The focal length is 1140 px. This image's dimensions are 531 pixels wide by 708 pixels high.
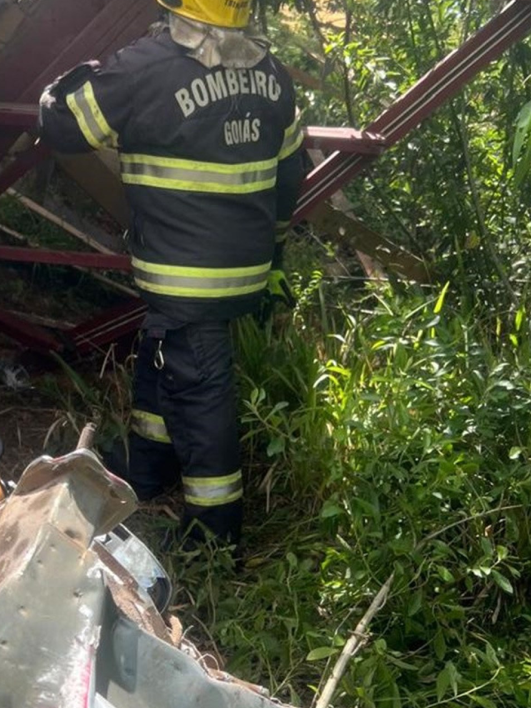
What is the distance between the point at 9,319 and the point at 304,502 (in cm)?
121

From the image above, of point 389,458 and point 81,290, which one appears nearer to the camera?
point 389,458

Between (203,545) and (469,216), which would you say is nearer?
(203,545)

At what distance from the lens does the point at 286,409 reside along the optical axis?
10.9 feet

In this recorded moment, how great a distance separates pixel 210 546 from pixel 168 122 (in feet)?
3.72

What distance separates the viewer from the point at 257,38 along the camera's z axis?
318 centimetres

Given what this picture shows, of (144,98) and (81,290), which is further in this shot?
(81,290)

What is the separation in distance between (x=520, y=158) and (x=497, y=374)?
3.22ft

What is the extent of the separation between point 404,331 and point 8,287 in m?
1.73

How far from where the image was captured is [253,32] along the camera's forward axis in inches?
126

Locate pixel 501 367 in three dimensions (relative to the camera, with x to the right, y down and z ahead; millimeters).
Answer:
(624, 36, 3065)

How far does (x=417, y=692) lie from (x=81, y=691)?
158cm

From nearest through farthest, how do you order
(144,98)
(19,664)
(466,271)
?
(19,664), (144,98), (466,271)

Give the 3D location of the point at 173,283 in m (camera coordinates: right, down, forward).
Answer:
(-0.26, -0.19, 3.12)

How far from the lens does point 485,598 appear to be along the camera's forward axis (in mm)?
2860

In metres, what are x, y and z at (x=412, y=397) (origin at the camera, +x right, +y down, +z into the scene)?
(0.39, 0.12, 3.08)

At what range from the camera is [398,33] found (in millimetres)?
4264

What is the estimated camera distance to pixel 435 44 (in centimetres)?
411

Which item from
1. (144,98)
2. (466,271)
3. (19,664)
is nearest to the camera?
(19,664)

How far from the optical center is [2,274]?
4.42 m

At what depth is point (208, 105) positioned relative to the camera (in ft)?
9.88

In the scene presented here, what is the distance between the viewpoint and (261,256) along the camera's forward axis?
3234 millimetres

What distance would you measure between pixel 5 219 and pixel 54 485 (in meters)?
3.18
